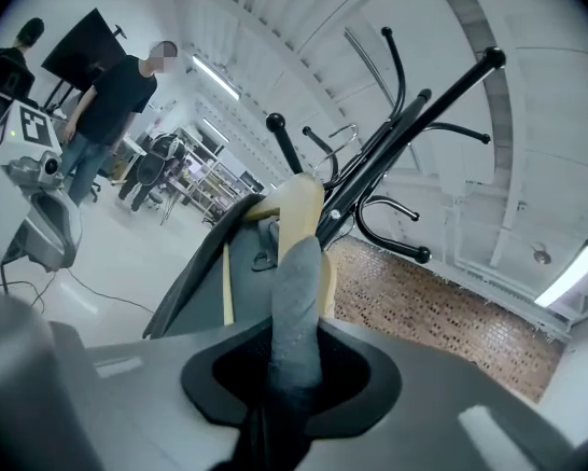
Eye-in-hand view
[request] Can you tell if point (422, 165) is closer to the camera than point (255, 97)? Write 1 for yes and 0 for no.
[reply] 1
[request] Tell me if point (311, 153) is nearer to the camera than 200 centimeters. Write 1 for yes and 0 for no.
[reply] 0
[request] Give the range difference of point (334, 146) relative to point (432, 152). Report lengths in centimeters.
[reply] 140 centimeters.
[request] How much distance separates the camera from point (237, 98) in centimeters?
[reply] 217 centimeters.
[request] So how far away from us is point (385, 102) in this picture in centimeters?
[reply] 121 centimeters.
[request] How far off is point (311, 153) from point (255, 97) in centimeters?
[reply] 156 centimeters.
[request] Measure how far point (385, 102) and point (422, 165) are from each other. Report lengths in centimeters.
[reply] 72 centimeters.
[request] How far off is point (237, 98) from point (432, 152) in centimeters?
[reply] 285 centimeters.
